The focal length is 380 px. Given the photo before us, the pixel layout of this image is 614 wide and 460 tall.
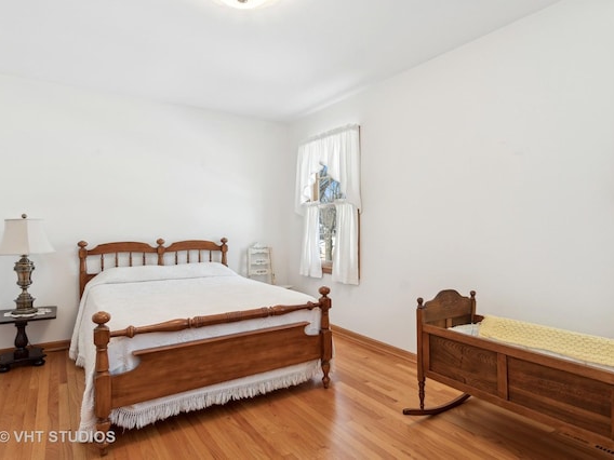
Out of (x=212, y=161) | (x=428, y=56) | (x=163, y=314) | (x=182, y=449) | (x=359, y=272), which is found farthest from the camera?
(x=212, y=161)

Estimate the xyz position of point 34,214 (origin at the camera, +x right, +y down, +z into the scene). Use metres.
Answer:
(-2.66, -0.15, 3.73)

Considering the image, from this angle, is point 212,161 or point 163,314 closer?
point 163,314

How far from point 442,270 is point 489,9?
6.30ft

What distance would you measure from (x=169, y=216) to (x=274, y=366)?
251 centimetres

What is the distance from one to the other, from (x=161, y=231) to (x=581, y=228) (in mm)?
3927

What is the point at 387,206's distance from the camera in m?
3.72

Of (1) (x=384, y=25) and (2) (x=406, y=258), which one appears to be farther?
(2) (x=406, y=258)

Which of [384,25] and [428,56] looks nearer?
[384,25]

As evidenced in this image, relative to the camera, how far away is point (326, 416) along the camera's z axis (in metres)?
2.43

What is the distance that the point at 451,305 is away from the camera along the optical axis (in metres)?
2.61

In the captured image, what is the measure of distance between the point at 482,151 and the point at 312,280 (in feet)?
8.47

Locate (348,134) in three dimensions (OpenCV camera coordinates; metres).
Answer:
(0.44, -1.02, 4.07)

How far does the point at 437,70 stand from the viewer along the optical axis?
10.7 ft

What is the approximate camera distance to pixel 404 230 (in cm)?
354

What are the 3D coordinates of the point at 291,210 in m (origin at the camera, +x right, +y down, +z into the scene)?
(-0.22, -0.28, 5.27)

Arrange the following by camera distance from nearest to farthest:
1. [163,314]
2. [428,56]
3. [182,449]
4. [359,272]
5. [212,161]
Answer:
[182,449] < [163,314] < [428,56] < [359,272] < [212,161]

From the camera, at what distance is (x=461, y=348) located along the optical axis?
87.7 inches

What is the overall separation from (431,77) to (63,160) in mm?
3634

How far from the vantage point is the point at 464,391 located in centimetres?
221

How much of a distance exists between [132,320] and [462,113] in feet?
9.31

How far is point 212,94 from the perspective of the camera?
13.6 feet

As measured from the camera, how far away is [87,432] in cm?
212
